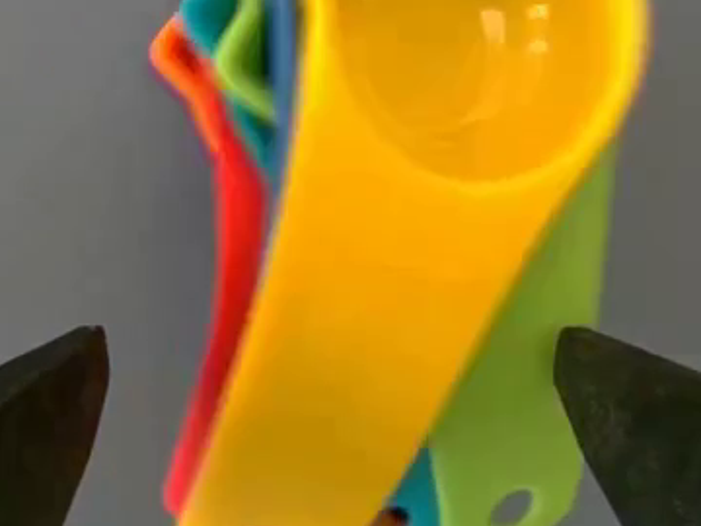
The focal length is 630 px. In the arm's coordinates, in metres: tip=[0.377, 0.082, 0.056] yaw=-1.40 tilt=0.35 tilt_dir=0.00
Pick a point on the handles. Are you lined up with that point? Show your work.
Handles: pixel (293, 470)
Where the gripper would land: (336, 353)
Offset right in the image ≈ -0.008 m
Offset up in the image ≈ -0.021 m
Image right, in the arm's axes = (cos(yaw), sin(yaw)) = (cos(-1.40), sin(-1.40)) = (0.170, -0.985)
Image up, in the arm's axes = (-sin(yaw), cos(yaw)) = (0.985, 0.170)
Move = offset right × image right + offset up × image up = -0.008 × (0.170, -0.985) + (-0.021) × (0.985, 0.170) = (-0.022, 0.004) m
New position = tip + move = (0.377, 0.082) + (-0.022, 0.004) = (0.355, 0.086) m
Length of the move = √((-0.022)² + 0.004²) = 0.022 m
Lined up (within 0.02 m)? 0.022 ≥ 0.02, so no
